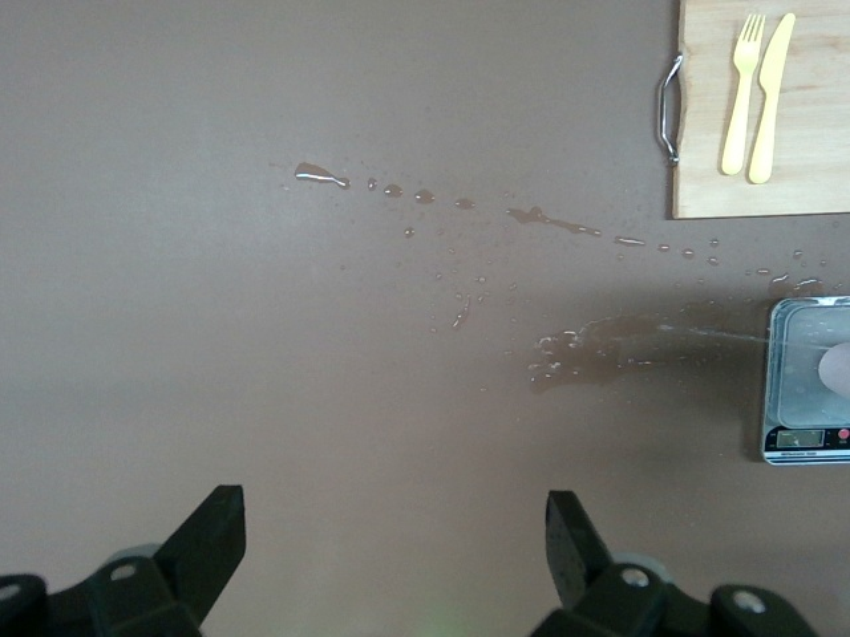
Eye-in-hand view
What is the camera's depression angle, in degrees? 81 deg
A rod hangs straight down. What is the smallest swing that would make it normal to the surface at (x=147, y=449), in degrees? 0 deg
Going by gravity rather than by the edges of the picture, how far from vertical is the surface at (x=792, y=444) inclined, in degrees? 81 deg
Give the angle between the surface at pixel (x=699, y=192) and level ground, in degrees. 4 deg
